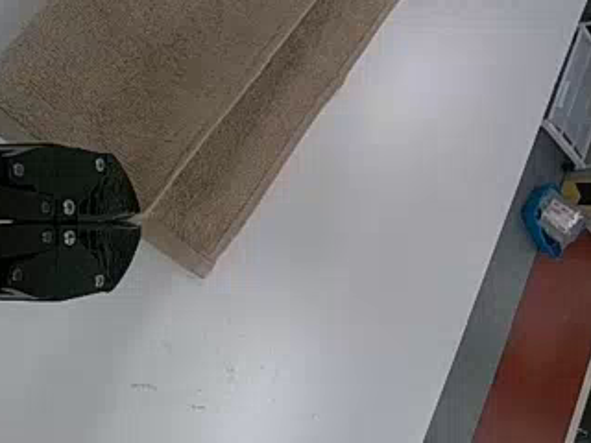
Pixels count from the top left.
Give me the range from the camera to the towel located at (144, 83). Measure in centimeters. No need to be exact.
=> 23 cm
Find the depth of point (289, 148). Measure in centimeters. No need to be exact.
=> 32 cm
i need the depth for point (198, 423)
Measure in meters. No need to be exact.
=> 0.30 m
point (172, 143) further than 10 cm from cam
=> Yes
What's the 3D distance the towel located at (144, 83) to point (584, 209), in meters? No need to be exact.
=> 2.38 m
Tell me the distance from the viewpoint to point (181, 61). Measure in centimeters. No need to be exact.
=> 24 cm
